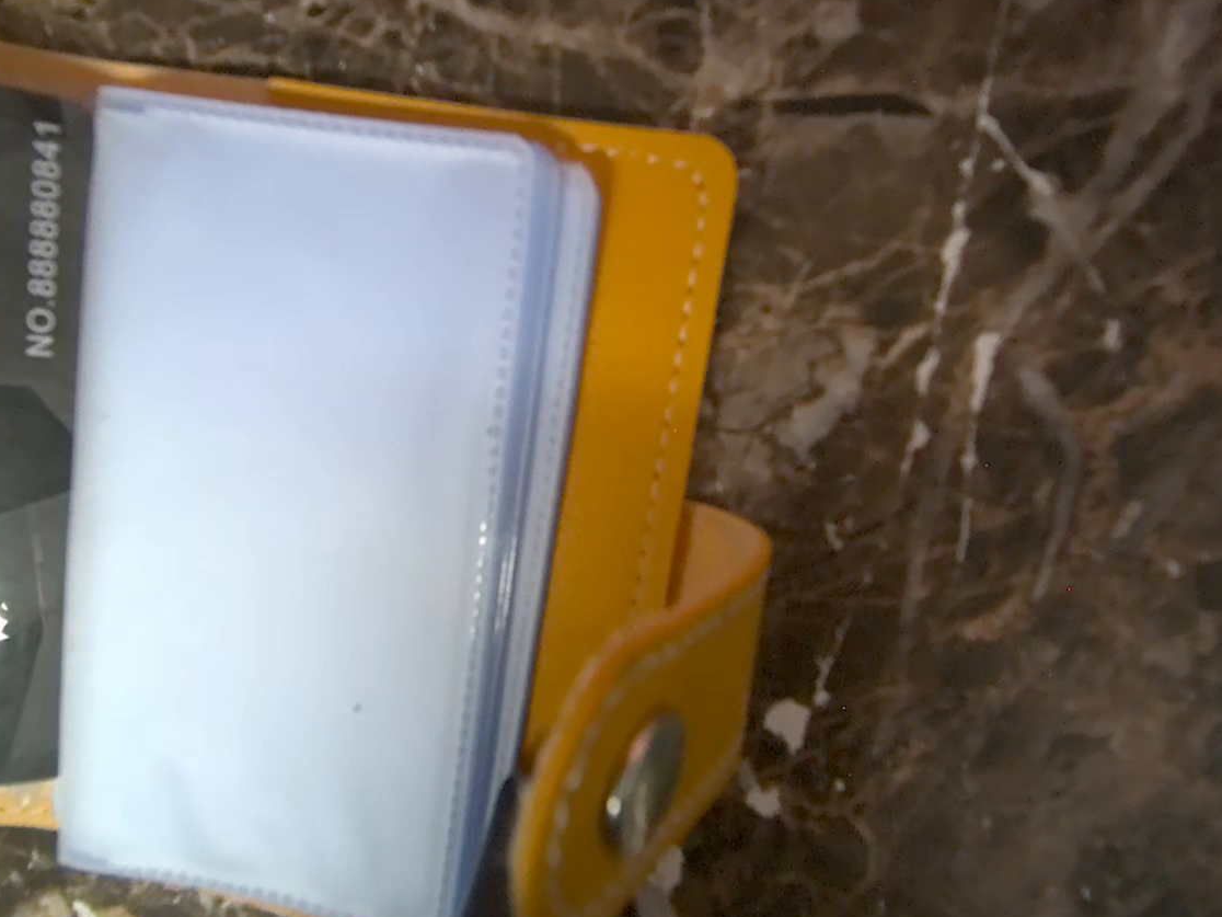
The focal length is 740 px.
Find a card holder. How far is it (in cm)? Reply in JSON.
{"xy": [341, 273], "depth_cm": 8.5}
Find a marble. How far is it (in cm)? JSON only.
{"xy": [1114, 3], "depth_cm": 7.9}
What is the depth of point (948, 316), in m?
0.085
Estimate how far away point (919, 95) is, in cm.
8.3
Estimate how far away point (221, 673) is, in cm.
9.3
